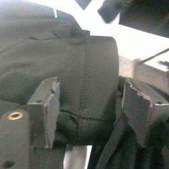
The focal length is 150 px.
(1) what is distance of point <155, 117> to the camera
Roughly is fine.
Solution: About 0.07 metres
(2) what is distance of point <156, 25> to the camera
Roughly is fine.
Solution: About 1.09 metres
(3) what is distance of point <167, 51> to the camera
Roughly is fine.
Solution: About 1.00 metres
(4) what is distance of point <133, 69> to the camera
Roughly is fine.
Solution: About 1.10 metres
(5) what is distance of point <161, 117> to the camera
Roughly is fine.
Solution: About 0.07 metres
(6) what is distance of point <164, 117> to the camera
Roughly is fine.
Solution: About 0.07 metres
